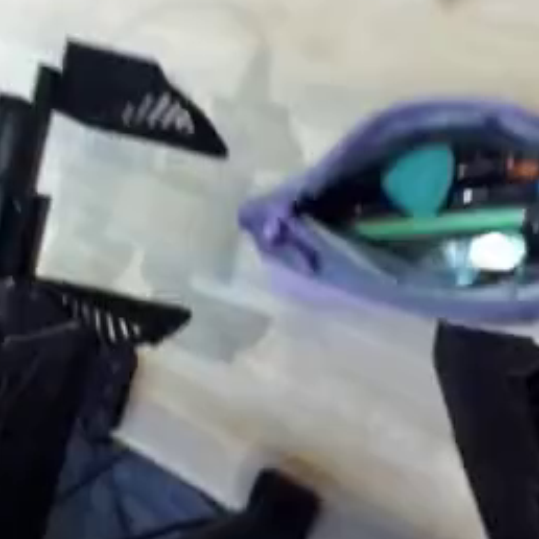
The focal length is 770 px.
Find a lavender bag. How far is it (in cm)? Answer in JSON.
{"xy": [310, 251], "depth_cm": 43.9}
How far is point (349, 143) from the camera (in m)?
0.386
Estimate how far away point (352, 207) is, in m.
0.444
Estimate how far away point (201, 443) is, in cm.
54.5
